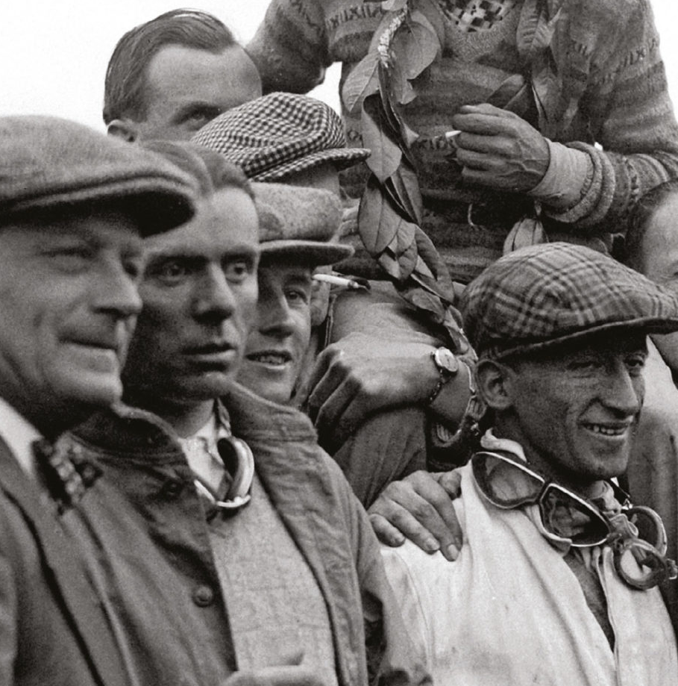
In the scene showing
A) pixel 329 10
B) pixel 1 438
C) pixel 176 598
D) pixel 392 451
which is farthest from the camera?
pixel 329 10

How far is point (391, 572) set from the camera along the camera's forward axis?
413 cm

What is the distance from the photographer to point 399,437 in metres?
4.70

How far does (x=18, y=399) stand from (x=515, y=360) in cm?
192

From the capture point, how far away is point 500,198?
5365mm

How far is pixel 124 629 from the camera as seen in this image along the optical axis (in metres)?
3.16

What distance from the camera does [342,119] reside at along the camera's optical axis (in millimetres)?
5126

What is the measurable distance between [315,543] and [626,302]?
1069 mm

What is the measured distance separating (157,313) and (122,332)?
766 mm

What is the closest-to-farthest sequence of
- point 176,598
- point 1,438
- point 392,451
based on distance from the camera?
point 1,438
point 176,598
point 392,451

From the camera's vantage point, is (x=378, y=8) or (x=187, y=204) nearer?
(x=187, y=204)

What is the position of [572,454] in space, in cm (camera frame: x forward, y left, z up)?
(427, -49, -23)

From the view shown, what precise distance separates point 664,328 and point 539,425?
335 mm

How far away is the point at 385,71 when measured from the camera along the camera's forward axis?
5304 millimetres

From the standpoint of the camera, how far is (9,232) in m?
2.59

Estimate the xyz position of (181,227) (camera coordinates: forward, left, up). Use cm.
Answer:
(326, 25, 18)

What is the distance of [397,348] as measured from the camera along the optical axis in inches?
190

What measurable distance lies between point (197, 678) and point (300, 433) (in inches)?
22.6

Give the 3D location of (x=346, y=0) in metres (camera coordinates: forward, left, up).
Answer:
(5.51, -0.02, 0.92)

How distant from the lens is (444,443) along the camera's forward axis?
4.81m

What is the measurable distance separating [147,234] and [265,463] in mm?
913

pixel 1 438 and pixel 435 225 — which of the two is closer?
pixel 1 438

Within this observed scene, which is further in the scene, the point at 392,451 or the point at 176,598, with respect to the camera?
the point at 392,451
